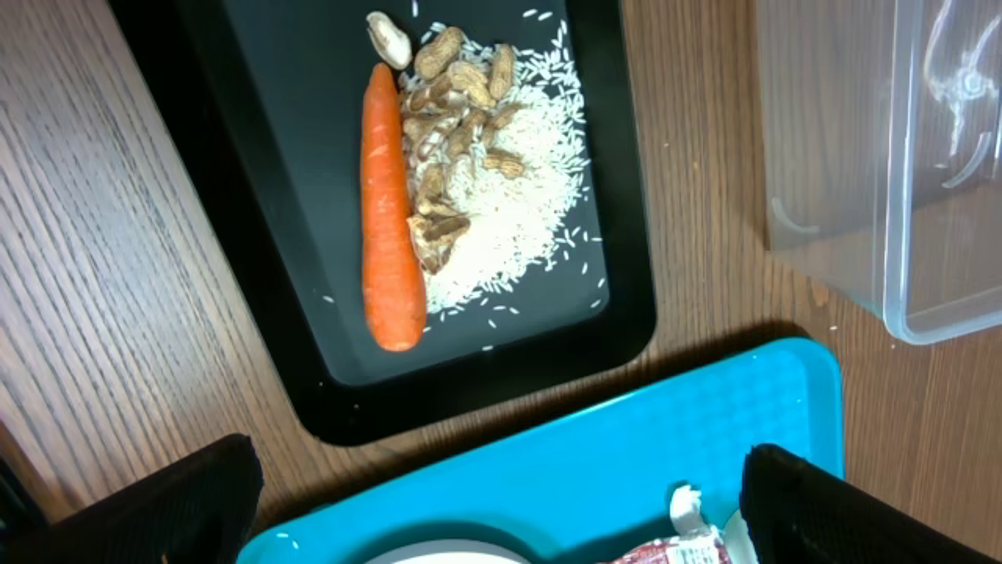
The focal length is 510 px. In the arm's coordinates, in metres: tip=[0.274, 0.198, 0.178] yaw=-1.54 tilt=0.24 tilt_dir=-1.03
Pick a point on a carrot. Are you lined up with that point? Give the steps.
Carrot: at (392, 271)
Going straight down, the gripper lands at: (432, 247)
Gap right in the picture: about -0.019 m
Gap up in the picture: about -0.011 m
Picture right, in the arm's axes = (cos(yaw), sin(yaw)) = (cos(-1.54), sin(-1.54)) = (0.031, -1.000)
Picture up, in the arm's axes = (-sin(yaw), cos(yaw)) = (1.000, 0.031)
Move = gap right * picture right + gap up * picture up = -0.019 * (0.031, -1.000) + (-0.011) * (1.000, 0.031) = (-0.012, 0.019) m
Goal = tip + move = (0.274, 0.198) + (-0.012, 0.019) = (0.262, 0.217) m
Length of the move = sqrt((-0.012)^2 + 0.019^2) = 0.022 m
Lined up (within 0.02 m)? 0.022 >= 0.02, so no
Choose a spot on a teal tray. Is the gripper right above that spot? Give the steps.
Teal tray: at (555, 494)
Going straight down, the gripper lands at: (432, 247)
Gap right in the picture: about 0.078 m
Gap up in the picture: about -0.185 m
Picture right, in the arm's axes = (cos(yaw), sin(yaw)) = (cos(-1.54), sin(-1.54)) = (0.031, -1.000)
Picture up, in the arm's axes = (-sin(yaw), cos(yaw)) = (1.000, 0.031)
Move = gap right * picture right + gap up * picture up = 0.078 * (0.031, -1.000) + (-0.185) * (1.000, 0.031) = (-0.183, -0.084) m
Goal = tip + move = (0.274, 0.198) + (-0.183, -0.084) = (0.091, 0.114) m
Length of the move = sqrt((-0.183)^2 + (-0.084)^2) = 0.201 m
Lined up (within 0.02 m)? 0.201 >= 0.02, so no
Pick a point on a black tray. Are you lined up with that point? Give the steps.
Black tray: at (255, 65)
Going straight down, the gripper lands at: (432, 247)
Gap right in the picture: about -0.074 m
Gap up in the picture: about 0.079 m
Picture right, in the arm's axes = (cos(yaw), sin(yaw)) = (cos(-1.54), sin(-1.54)) = (0.031, -1.000)
Picture up, in the arm's axes = (-sin(yaw), cos(yaw)) = (1.000, 0.031)
Move = gap right * picture right + gap up * picture up = -0.074 * (0.031, -1.000) + 0.079 * (1.000, 0.031) = (0.077, 0.076) m
Goal = tip + move = (0.274, 0.198) + (0.077, 0.076) = (0.351, 0.274) m
Length of the move = sqrt(0.077^2 + 0.076^2) = 0.108 m
Lined up (within 0.02 m)? 0.108 >= 0.02, so no
